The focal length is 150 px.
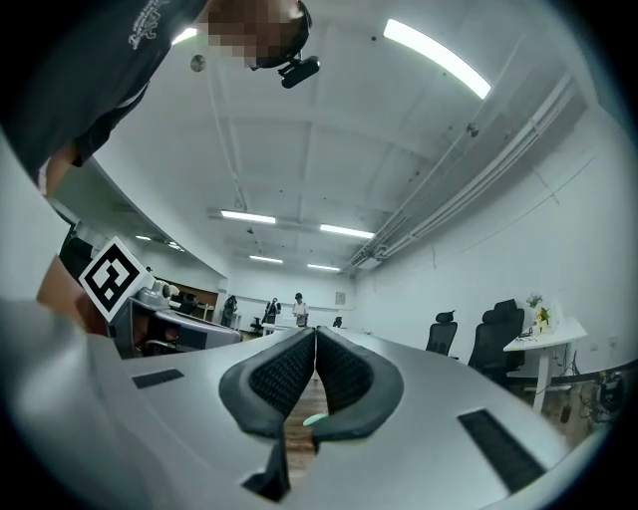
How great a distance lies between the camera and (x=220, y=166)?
9.046 ft

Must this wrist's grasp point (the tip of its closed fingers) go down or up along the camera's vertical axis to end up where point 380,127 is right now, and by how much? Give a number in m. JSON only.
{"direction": "up", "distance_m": 2.111}

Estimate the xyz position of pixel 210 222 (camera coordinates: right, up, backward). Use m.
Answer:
(-3.463, 1.005, -4.376)

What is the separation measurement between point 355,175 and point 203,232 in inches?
182.11

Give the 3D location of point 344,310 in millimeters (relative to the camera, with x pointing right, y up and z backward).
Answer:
(1216, -2411, -6036)

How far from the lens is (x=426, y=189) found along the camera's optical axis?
248.3 cm

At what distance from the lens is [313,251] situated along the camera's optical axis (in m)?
5.352

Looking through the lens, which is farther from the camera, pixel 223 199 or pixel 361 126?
pixel 223 199

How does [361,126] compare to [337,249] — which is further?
[337,249]

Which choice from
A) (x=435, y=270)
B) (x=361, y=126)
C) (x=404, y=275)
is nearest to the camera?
(x=361, y=126)

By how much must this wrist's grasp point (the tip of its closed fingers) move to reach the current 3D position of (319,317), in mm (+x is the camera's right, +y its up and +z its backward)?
(172, -2546, -5695)

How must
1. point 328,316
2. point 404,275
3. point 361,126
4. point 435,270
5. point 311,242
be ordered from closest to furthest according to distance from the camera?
1. point 361,126
2. point 435,270
3. point 404,275
4. point 311,242
5. point 328,316

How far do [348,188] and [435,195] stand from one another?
1.875 meters

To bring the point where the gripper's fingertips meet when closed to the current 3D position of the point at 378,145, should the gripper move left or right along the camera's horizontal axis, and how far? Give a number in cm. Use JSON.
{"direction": "right", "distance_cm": 112.2}

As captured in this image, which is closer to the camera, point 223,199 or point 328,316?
point 223,199

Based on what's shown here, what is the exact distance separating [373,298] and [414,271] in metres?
2.048

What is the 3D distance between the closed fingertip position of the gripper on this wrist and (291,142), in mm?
3059

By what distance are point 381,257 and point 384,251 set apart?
0.334 m

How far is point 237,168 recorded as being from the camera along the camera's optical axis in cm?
283.6

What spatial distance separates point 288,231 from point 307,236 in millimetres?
595

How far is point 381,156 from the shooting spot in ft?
7.883

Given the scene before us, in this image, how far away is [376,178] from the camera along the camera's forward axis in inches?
111.18

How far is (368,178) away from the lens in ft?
9.387

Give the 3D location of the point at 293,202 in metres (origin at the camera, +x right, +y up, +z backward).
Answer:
(-0.541, 1.248, -3.618)

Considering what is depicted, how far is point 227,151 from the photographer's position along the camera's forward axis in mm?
2471

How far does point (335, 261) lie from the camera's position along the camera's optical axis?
587.6 cm

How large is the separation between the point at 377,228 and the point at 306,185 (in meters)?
2.324
